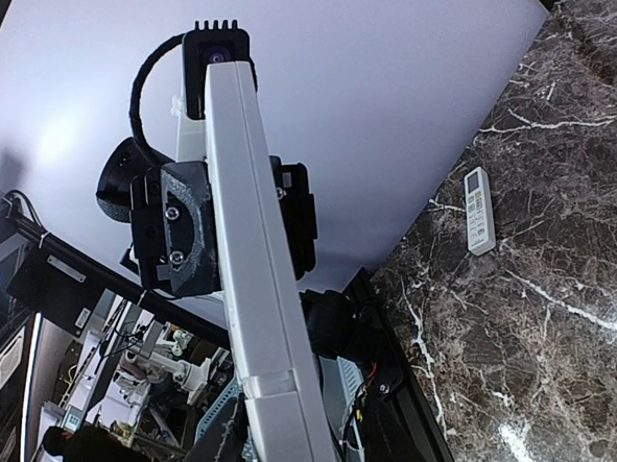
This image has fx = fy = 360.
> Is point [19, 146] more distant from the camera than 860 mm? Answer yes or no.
No
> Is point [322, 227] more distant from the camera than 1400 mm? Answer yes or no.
No
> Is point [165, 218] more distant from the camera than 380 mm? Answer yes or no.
No
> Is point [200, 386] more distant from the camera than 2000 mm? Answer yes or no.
No
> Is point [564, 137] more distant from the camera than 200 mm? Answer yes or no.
Yes
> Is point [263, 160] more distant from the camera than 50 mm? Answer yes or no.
Yes
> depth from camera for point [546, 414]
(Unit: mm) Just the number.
247
